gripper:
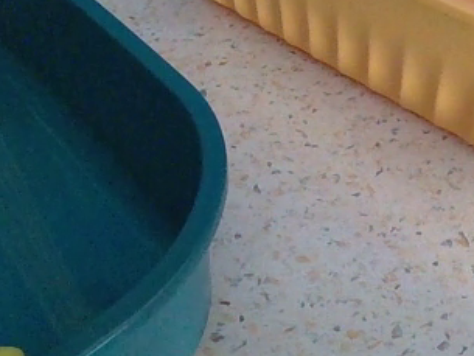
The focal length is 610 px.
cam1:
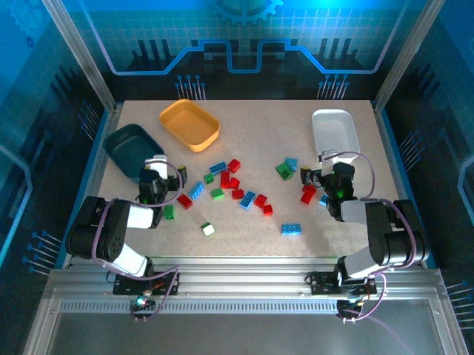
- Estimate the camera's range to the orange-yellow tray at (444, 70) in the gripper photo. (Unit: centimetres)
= 19.7
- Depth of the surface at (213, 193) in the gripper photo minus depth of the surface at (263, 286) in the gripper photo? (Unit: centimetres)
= -5.9
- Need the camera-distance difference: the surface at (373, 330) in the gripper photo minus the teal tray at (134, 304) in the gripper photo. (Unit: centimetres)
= 6.1
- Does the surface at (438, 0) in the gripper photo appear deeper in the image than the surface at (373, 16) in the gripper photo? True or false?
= false
